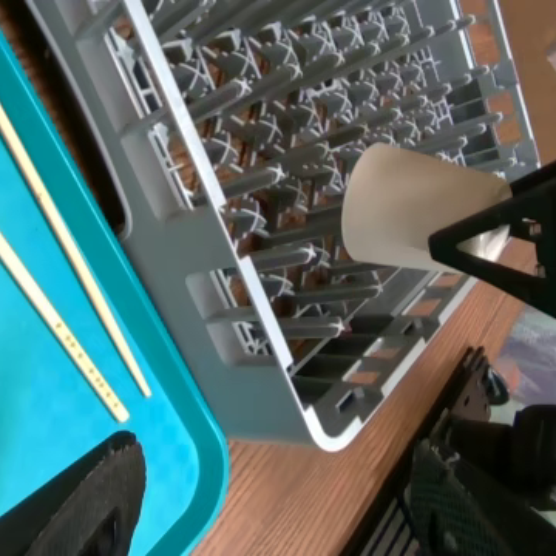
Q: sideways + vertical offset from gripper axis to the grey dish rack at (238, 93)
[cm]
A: 2.3 centimeters to the left and 4.2 centimeters up
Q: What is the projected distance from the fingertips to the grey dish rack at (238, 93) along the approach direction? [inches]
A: 9.1 inches
